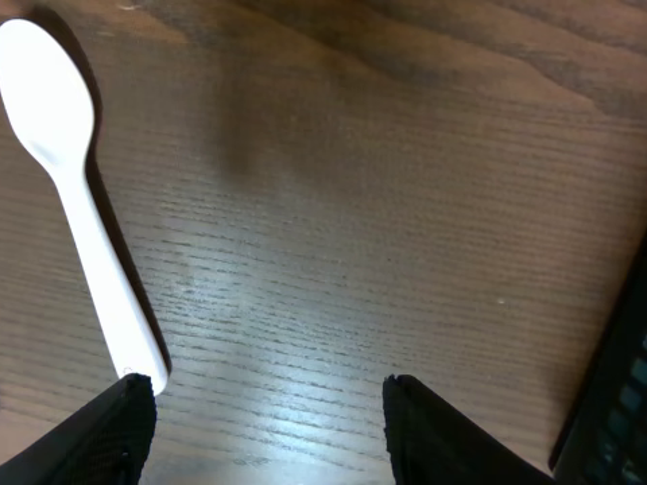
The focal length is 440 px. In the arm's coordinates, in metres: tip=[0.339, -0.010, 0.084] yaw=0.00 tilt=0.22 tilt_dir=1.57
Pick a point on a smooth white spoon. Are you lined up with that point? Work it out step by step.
Smooth white spoon: pixel (78, 202)
Spot straight below the gripper: (261, 270)
Error right in the image ≈ -0.074 m
Error up in the image ≈ 0.029 m
Image right, in the arm's axes = (cos(yaw), sin(yaw)) = (cos(0.00), sin(0.00)) = (1.000, 0.000)
Image up, in the arm's axes = (-sin(yaw), cos(yaw)) = (0.000, 1.000)
Move = error right * image right + error up * image up = -0.074 * (1.000, 0.000) + 0.029 * (0.000, 1.000) = (-0.074, 0.029) m
Goal = tip + move = (0.339, -0.010) + (-0.074, 0.029) = (0.265, 0.019) m
Length of the move = sqrt((-0.074)^2 + 0.029^2) = 0.079 m
Lined up (within 0.02 m)? 0.079 >= 0.02, so no
